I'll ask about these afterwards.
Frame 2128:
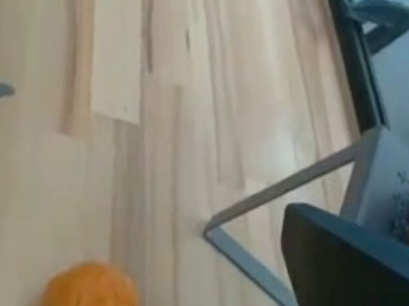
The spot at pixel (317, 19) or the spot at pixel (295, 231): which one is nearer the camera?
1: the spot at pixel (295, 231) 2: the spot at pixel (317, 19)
1
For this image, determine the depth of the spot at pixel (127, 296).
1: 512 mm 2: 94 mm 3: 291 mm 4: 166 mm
3
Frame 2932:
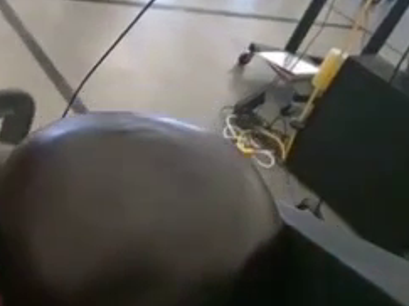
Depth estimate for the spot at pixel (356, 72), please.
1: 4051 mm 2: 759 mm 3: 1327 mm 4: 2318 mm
4
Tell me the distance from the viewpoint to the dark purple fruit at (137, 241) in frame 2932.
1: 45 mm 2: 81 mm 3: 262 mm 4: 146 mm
2
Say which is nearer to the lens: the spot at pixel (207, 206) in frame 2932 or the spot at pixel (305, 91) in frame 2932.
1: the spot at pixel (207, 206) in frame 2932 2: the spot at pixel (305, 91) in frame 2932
1
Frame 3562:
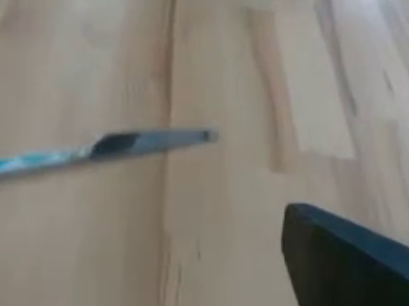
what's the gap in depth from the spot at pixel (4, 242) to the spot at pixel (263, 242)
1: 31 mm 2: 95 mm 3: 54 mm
3
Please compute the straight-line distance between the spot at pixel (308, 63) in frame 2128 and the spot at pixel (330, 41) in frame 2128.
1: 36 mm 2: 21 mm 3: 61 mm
3
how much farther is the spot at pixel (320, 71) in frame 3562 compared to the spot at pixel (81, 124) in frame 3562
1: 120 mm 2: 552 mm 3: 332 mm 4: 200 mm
1
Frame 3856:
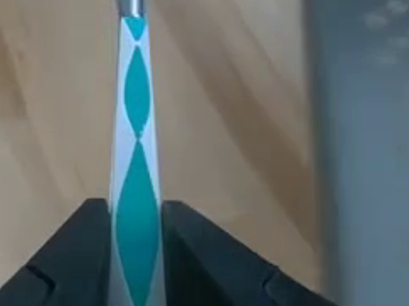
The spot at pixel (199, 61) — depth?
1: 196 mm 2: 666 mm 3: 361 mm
3
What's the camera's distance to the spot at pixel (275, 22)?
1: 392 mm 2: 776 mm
1
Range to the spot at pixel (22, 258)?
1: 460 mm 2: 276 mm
2
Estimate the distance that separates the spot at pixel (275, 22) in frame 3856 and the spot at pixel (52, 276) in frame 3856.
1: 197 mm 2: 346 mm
2
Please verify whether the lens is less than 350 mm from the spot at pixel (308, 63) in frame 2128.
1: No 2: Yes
1
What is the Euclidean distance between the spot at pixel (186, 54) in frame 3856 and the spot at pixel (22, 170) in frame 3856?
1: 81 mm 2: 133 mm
2
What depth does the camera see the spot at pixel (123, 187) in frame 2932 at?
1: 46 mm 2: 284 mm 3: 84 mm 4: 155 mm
3
